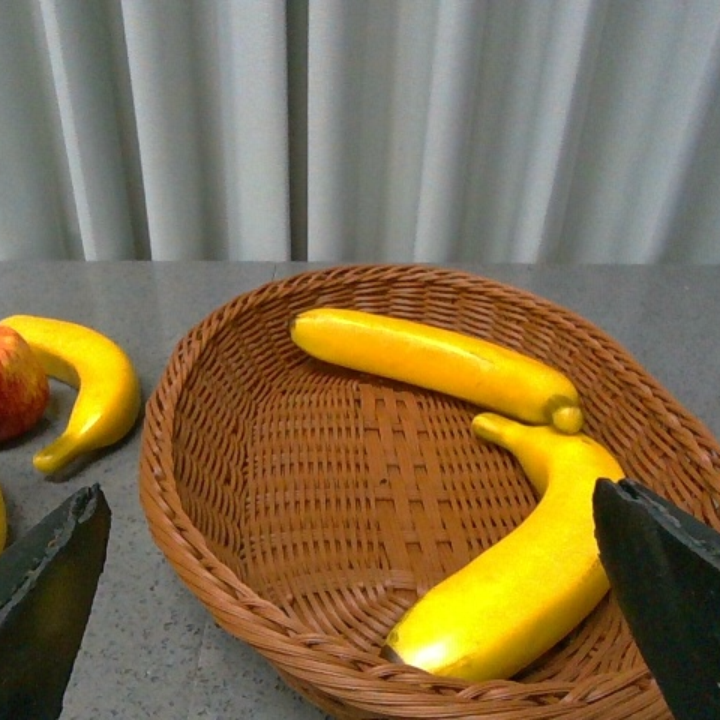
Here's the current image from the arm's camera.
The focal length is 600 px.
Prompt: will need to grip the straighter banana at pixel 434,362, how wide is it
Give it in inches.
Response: Roughly 1.6 in

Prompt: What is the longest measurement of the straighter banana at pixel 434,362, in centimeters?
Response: Roughly 17.9 cm

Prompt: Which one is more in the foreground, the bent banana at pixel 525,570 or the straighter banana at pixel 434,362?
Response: The bent banana

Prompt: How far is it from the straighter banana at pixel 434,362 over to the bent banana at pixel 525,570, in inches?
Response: Roughly 6.8 in

